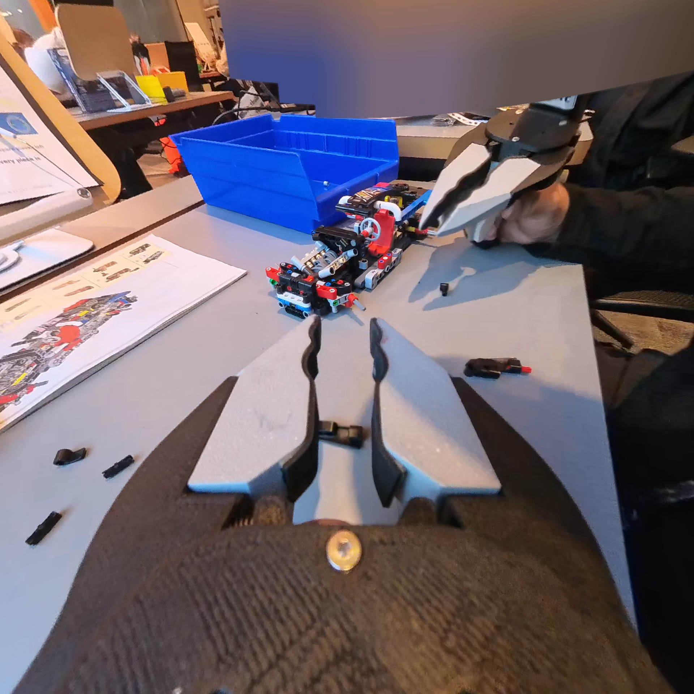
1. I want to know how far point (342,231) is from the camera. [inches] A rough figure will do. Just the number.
11
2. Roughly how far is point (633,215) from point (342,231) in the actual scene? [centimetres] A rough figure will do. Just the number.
29
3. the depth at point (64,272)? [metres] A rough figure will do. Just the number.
0.37
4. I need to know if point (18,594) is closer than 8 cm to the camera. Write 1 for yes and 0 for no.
0
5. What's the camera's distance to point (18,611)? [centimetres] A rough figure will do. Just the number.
14
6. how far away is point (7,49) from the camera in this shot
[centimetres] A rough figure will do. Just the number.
34
